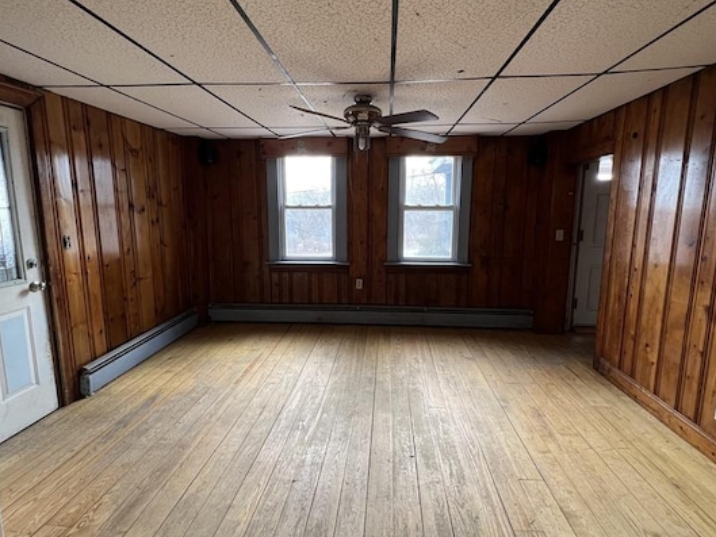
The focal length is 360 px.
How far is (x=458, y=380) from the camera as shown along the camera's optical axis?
2.99 meters

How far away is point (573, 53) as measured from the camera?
1.74 m

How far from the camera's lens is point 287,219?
4.43 meters

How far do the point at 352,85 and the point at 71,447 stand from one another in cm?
280

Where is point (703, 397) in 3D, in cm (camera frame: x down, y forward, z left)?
(74, 208, -200)

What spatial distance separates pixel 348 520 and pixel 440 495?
470 millimetres

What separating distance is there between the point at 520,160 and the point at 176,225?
3971mm

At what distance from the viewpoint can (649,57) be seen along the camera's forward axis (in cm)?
180

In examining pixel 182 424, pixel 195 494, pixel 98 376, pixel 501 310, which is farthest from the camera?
pixel 501 310

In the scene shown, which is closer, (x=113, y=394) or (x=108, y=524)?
(x=108, y=524)

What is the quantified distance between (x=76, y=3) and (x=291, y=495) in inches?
90.3

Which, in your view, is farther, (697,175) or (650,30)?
(697,175)

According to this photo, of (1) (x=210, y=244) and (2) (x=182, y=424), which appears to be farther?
(1) (x=210, y=244)

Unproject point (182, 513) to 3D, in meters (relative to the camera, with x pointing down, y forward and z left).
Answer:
(1.13, 1.71, 0.81)

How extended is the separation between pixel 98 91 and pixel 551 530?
361cm

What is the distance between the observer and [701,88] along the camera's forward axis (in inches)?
79.7

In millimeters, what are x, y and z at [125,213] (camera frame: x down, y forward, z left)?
(-512, 3273, 2116)

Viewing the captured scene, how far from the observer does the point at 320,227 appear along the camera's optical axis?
442 centimetres

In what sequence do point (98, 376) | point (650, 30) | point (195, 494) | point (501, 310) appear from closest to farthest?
point (650, 30) < point (195, 494) < point (98, 376) < point (501, 310)

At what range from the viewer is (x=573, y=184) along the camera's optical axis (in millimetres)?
3735

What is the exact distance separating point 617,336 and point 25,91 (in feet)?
14.9

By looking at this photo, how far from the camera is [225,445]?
2188 millimetres

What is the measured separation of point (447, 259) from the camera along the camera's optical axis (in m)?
4.34
